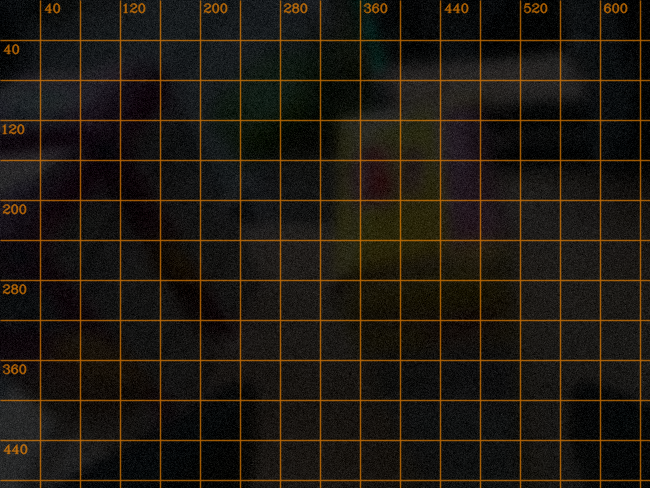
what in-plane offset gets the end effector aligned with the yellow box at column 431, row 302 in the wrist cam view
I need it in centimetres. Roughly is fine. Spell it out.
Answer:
Right: zero centimetres, then up: one centimetre
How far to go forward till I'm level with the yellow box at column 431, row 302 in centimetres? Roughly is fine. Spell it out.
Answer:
Three centimetres
